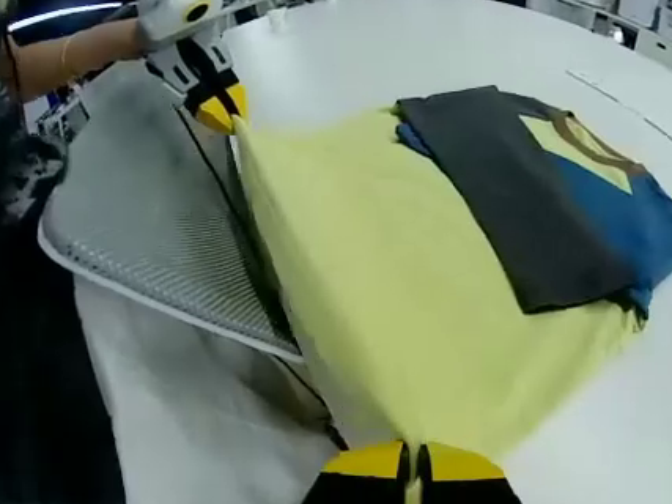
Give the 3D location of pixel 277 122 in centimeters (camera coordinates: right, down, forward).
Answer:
(-8.3, -17.2, 41.6)

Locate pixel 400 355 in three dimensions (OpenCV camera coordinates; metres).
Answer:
(0.036, 0.059, 0.182)

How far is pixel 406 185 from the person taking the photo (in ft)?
0.919

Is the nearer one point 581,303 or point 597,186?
point 581,303

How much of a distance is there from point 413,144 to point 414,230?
0.118m

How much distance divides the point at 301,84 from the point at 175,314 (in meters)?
0.451

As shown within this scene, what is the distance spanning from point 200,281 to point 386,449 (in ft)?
0.499

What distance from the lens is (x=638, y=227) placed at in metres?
0.198

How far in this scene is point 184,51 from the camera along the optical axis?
0.872ft

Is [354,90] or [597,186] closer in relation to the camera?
[597,186]

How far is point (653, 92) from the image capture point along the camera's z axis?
1.273ft

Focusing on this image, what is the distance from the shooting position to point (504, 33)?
0.610 m

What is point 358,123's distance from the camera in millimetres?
366

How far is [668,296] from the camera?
159mm

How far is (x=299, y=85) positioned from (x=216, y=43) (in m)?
0.230

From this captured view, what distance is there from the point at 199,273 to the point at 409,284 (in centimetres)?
13.8

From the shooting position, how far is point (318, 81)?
49.2 centimetres

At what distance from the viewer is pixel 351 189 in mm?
285

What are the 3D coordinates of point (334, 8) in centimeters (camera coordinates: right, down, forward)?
(-6.8, -99.2, 109.7)

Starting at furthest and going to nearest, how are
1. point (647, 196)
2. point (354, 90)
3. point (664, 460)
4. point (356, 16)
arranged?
point (356, 16) > point (354, 90) > point (647, 196) > point (664, 460)

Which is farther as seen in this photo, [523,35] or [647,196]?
[523,35]

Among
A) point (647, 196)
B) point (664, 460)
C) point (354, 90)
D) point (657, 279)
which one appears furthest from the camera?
point (354, 90)

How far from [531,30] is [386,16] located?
42.5cm
